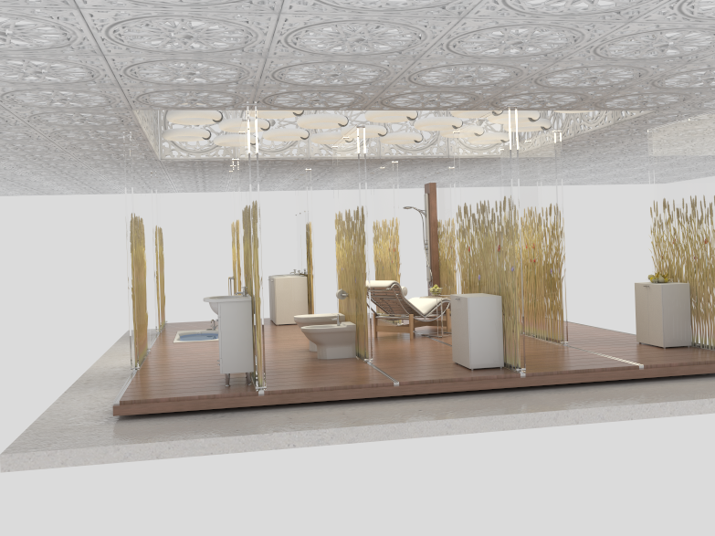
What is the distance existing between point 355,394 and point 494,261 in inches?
81.5

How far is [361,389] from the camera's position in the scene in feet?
24.5

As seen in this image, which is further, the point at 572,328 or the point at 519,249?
the point at 572,328

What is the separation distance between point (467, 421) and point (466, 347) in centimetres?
158

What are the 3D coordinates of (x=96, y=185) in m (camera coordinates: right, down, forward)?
(-5.67, -1.79, 17.68)

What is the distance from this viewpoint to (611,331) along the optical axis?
11.0 metres

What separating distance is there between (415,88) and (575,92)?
69.8 inches

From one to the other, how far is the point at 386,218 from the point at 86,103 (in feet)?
20.0

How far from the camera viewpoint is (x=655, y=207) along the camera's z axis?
983 centimetres

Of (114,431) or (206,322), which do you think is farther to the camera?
(206,322)

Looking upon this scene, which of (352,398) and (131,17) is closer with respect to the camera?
(131,17)

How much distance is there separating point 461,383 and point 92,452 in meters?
3.32

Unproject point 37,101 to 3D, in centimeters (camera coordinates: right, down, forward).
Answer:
(-312, -163, 794)

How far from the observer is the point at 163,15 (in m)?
5.16

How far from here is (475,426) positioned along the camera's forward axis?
22.0 ft

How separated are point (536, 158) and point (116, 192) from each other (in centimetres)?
1244

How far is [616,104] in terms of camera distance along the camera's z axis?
919cm

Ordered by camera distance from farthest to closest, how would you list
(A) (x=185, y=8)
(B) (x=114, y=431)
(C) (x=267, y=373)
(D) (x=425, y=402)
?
(C) (x=267, y=373) > (D) (x=425, y=402) > (B) (x=114, y=431) > (A) (x=185, y=8)

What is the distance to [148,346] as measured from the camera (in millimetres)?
10317

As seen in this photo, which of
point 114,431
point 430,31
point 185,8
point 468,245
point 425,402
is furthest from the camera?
point 468,245

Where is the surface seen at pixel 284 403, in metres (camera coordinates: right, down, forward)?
(-0.66, 1.21, 7.33)

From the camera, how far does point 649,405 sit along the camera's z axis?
6.97 m

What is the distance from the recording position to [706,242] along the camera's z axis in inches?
348
